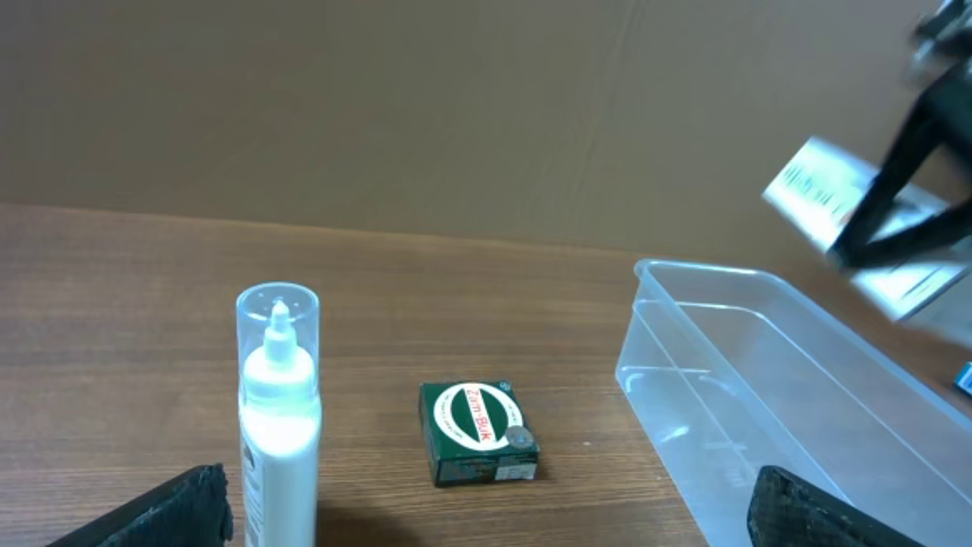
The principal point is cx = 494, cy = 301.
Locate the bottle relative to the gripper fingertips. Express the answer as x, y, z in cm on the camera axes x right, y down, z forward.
(-8.0, -3.1, 10.8)
